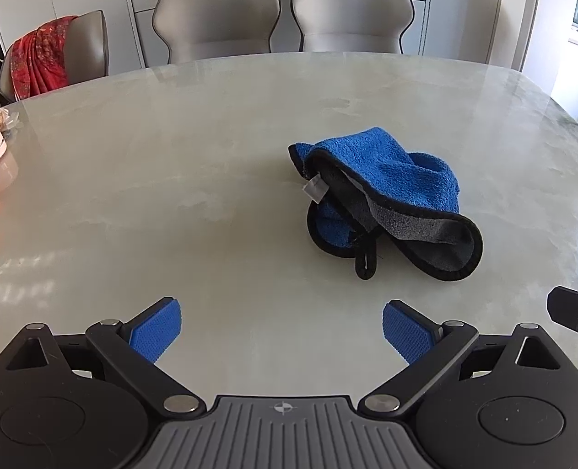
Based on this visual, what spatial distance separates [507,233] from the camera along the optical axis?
1.075 feet

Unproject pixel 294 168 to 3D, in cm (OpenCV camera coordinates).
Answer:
(0.7, -7.9, 40.3)

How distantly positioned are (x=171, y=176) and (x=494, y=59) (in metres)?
1.592

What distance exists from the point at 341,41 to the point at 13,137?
109.2 centimetres

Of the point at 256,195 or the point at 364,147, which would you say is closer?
the point at 364,147

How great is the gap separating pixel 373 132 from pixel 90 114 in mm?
522

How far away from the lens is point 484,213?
1.145 feet

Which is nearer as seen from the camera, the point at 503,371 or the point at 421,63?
the point at 503,371

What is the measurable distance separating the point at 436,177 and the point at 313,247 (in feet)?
0.437

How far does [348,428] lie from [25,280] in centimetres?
39.5

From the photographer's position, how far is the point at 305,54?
2.128 ft

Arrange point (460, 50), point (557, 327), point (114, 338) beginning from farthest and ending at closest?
1. point (460, 50)
2. point (557, 327)
3. point (114, 338)

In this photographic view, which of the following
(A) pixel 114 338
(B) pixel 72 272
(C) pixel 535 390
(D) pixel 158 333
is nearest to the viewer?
(C) pixel 535 390

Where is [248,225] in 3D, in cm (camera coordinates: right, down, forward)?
(-4.1, -1.0, 34.7)

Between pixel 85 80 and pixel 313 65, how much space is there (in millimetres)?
790

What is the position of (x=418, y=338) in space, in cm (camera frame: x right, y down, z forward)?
(4.4, 3.6, 10.7)

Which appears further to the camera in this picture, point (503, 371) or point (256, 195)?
point (256, 195)

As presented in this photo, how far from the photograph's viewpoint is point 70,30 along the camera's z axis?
31.52 inches

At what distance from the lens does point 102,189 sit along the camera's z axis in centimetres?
39.3

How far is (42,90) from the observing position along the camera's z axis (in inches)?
33.62

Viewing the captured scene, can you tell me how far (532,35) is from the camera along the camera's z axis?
0.951 m

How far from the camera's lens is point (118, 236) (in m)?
0.340

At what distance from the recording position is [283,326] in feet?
0.901
